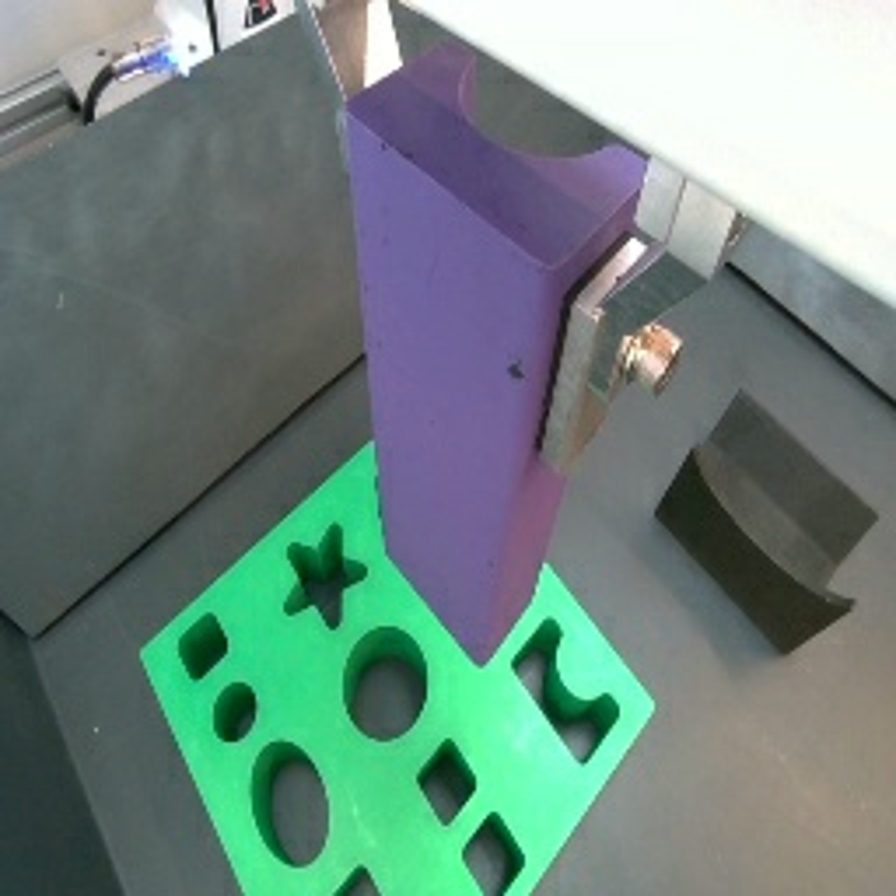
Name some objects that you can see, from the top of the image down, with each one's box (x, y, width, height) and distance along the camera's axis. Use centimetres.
black curved block: [658, 392, 217, 259], 43.7 cm
green shape sorter board: [144, 444, 510, 452], 31.4 cm

